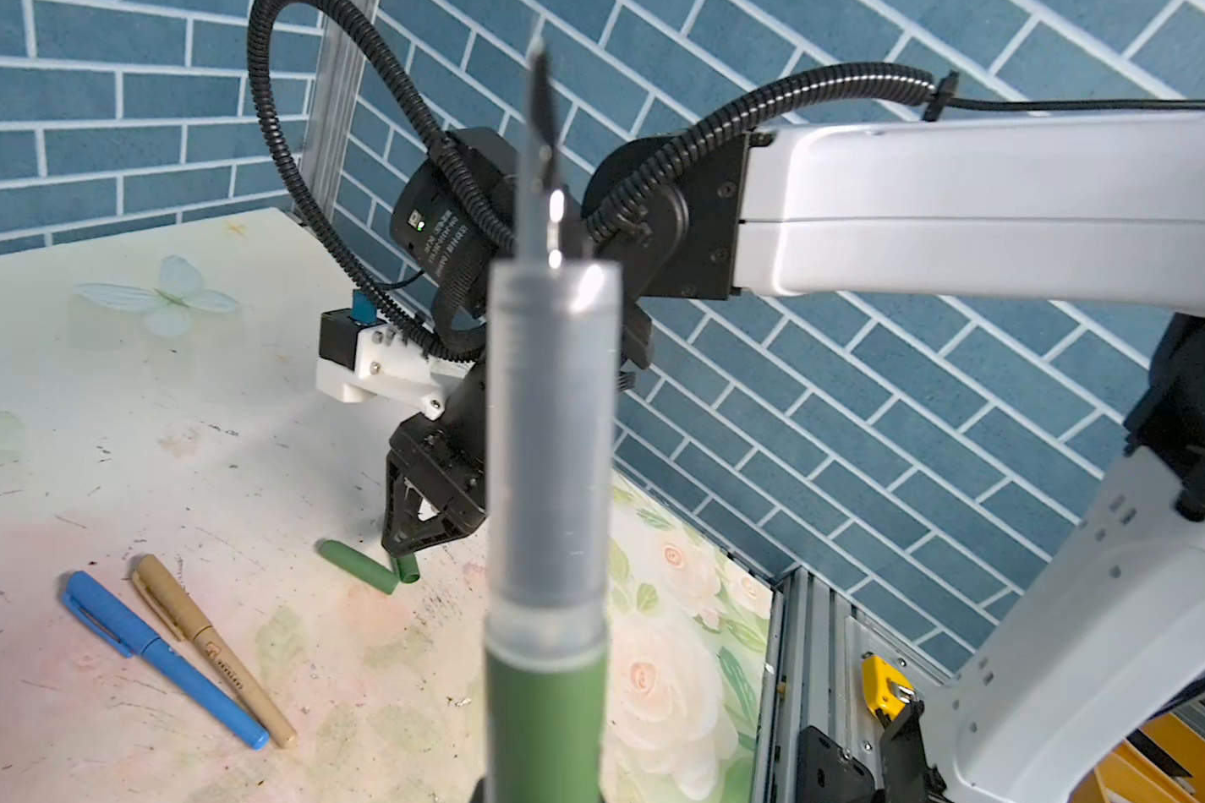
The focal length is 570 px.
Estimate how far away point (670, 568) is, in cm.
55.8
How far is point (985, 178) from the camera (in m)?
0.19
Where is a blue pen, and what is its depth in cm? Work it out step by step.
Pixel: (105, 614)
Endpoints: (66, 582), (264, 746)
Span in pixels = √((264 - 66)² + (746 - 582)²) = 257 px
Real span ≈ 13.5 cm
Distance from the camera = focal length · real span / span in pixels = 570 · 13.5 / 257 = 29.9 cm
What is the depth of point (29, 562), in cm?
31.4
